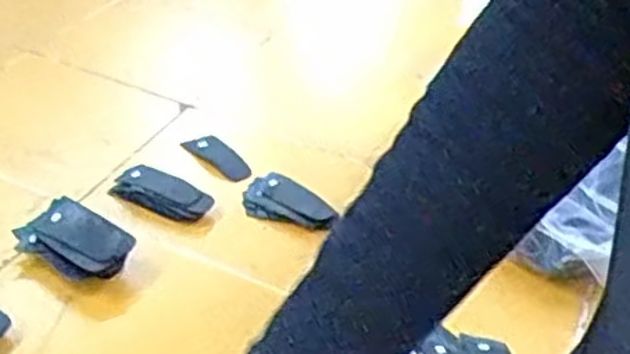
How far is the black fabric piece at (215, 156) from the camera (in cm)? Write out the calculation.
Opposite edges: (191, 139), (247, 178)
Physical span ≈ 6.4 cm
Span in pixels = √((247 - 191)² + (178 - 139)²) = 68 px
Focal length ≈ 870 px
Distance from the camera = focal length · physical span / span in pixels = 870 · 6.4 / 68 = 81.9 cm
